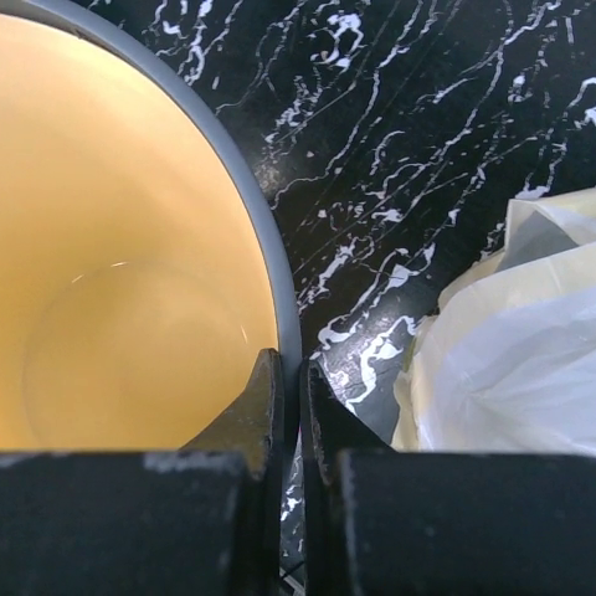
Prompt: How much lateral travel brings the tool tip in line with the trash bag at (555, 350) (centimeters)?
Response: Probably 16.9 cm right.

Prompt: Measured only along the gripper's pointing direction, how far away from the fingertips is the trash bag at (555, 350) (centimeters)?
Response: Close to 9.7 cm.

